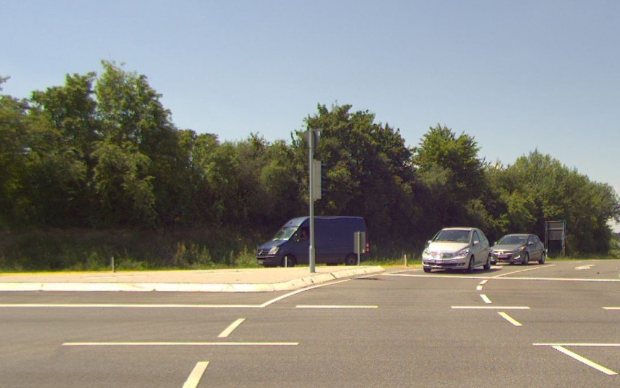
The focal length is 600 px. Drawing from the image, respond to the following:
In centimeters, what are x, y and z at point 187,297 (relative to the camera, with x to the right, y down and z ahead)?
(-229, 192, 1220)

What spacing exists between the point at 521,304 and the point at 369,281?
5239mm

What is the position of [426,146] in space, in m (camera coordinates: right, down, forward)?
(9.73, -3.84, 49.89)

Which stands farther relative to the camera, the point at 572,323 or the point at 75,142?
the point at 75,142

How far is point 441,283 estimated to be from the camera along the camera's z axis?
14589mm

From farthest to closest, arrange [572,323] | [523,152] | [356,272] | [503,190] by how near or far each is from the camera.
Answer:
[523,152] → [503,190] → [356,272] → [572,323]

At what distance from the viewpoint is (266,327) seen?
29.6 ft

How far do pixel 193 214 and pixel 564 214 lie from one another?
149 feet

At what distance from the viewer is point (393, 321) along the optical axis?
9.35 m

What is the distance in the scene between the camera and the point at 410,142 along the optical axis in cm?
5139

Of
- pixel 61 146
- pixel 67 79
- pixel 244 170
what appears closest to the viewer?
pixel 61 146

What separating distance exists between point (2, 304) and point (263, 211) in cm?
2871

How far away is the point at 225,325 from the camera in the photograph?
9028 millimetres

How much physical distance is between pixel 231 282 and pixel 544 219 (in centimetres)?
5302

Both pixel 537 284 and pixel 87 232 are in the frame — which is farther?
pixel 87 232

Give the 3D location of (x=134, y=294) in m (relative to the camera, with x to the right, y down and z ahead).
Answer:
(-3.44, 1.95, 12.91)

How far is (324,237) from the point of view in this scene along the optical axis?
30.6m

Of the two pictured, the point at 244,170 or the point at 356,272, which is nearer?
the point at 356,272

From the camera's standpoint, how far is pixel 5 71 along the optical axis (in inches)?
1355

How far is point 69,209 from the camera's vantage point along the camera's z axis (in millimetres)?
33968

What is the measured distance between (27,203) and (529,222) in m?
49.0

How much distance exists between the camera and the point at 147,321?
944cm

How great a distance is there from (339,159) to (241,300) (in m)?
30.3
